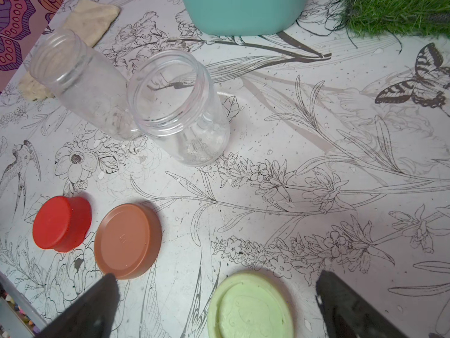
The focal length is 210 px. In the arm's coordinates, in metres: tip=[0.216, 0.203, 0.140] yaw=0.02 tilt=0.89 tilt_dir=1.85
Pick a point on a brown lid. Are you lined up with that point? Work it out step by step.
Brown lid: at (128, 238)
Going straight down, the gripper lands at: (256, 270)
Offset right in the image ≈ -0.147 m
Offset up in the image ≈ 0.030 m
Image right, in the arm's axes = (cos(yaw), sin(yaw)) = (cos(0.02), sin(0.02)) = (1.000, 0.020)
Image up, in the arm's axes = (-sin(yaw), cos(yaw)) = (-0.020, 1.000)
Move = offset right × image right + offset up × image up = -0.147 × (1.000, 0.020) + 0.030 × (-0.020, 1.000) = (-0.148, 0.027) m
New position = tip + move = (0.216, 0.203) + (-0.148, 0.027) = (0.068, 0.230) m
Length of the move = √((-0.148)² + 0.027²) = 0.150 m
Lined up (within 0.02 m)? 0.150 ≥ 0.02, so no
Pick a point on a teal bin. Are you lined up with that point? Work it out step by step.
Teal bin: at (229, 12)
Going straight down, the gripper lands at: (256, 270)
Offset right in the image ≈ -0.010 m
Offset up in the image ≈ 0.297 m
Image right, in the arm's axes = (cos(yaw), sin(yaw)) = (cos(0.02), sin(0.02)) = (1.000, 0.020)
Image up, in the arm's axes = (-sin(yaw), cos(yaw)) = (-0.020, 1.000)
Move = offset right × image right + offset up × image up = -0.010 × (1.000, 0.020) + 0.297 × (-0.020, 1.000) = (-0.016, 0.297) m
New position = tip + move = (0.216, 0.203) + (-0.016, 0.297) = (0.200, 0.500) m
Length of the move = √((-0.016)² + 0.297²) = 0.297 m
Lined up (within 0.02 m)? 0.297 ≥ 0.02, so no
